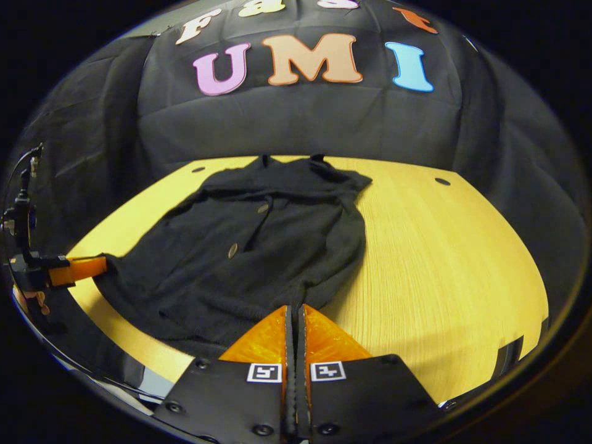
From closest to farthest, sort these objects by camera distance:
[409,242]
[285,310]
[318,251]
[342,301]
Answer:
[285,310] < [342,301] < [318,251] < [409,242]

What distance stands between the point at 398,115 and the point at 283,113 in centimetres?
45.0

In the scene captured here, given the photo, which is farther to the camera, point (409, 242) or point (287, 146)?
point (287, 146)

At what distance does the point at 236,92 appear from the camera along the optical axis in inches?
26.40

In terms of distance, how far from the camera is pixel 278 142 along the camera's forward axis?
0.777m

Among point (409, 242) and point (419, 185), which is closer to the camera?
point (409, 242)

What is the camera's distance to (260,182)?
43.4 cm

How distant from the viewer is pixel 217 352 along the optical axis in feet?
0.473

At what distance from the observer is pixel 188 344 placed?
0.151m

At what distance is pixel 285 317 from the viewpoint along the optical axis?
0.122 m

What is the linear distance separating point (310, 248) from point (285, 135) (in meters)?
0.670

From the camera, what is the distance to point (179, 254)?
27.4cm

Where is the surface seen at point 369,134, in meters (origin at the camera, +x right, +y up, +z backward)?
(0.283, 0.392, -0.691)

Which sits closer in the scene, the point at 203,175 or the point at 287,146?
the point at 203,175

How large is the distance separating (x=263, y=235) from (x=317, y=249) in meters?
0.087

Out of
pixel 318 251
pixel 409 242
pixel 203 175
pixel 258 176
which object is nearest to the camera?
pixel 318 251

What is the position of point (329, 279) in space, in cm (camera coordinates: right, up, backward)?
(3.9, -7.3, -21.9)

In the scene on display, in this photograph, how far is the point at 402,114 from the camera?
0.612 meters

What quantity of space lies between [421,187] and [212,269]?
21.19 inches

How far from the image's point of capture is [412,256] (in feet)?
0.856

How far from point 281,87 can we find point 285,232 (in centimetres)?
71.3

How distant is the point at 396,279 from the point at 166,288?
0.978ft

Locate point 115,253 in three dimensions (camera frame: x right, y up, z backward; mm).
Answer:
(-358, -58, -280)
